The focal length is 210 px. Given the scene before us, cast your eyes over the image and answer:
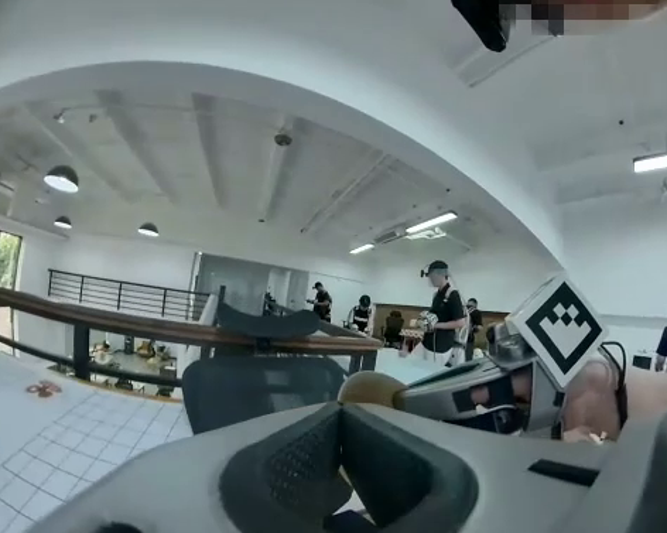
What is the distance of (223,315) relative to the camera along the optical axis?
2.002 ft

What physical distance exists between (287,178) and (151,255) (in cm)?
457.8

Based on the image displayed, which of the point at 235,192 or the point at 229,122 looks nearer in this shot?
the point at 229,122

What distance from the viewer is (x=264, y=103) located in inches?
41.72

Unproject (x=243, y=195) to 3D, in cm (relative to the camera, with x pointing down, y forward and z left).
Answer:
(-191.0, 543.8, 235.3)

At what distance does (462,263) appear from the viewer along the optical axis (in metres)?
4.637

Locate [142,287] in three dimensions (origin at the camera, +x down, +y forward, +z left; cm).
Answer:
(42.6, 495.8, 546.4)

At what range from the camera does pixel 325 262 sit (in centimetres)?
730.2

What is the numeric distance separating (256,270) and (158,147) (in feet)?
14.234

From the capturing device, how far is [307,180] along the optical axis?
4.381 m

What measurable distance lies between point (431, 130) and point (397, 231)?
351.2 cm

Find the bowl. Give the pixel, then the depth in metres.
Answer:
(372, 389), 0.184 metres

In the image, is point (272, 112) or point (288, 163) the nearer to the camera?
point (272, 112)

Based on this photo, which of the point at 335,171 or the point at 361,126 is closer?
the point at 361,126

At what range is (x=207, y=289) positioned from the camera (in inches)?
239.90

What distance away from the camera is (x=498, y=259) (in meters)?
3.848

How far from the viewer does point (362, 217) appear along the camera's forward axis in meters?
5.470

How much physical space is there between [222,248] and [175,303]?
7.068 ft
